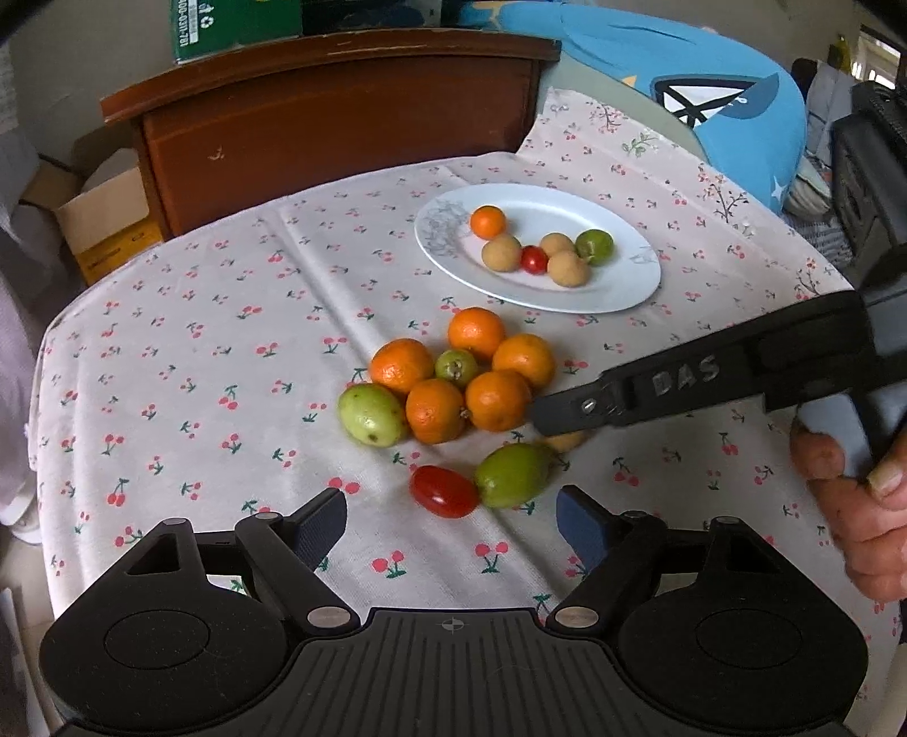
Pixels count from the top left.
> need width of the red tomato
I'd put it at 2.1 cm.
> Now determine: the green fruit or the white plate, which is farther from the camera?
Looks like the white plate.
> From the image, estimate how long the red tomato really is.
I'd say 3.2 cm.
> how far is it the blue cushion near column 709, row 97 to the green fruit near column 511, row 474
That's roughly 39.3 cm.
